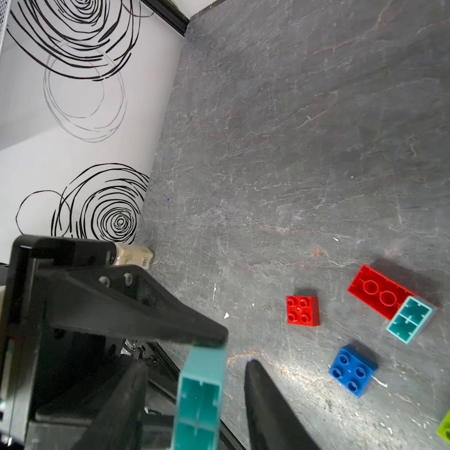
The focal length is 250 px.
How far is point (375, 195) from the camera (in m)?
0.28
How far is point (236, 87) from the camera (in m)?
0.48
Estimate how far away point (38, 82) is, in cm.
54.9
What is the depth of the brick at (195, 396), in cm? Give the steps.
Actual size ≈ 1.5 cm
Edges: (177, 395), (221, 399)
Size in pixels = √((221 − 177)² + (399 − 395)²) = 44 px
Depth = focal length × actual size ÷ size in pixels = 250 × 1.5 ÷ 44 = 8.5 cm
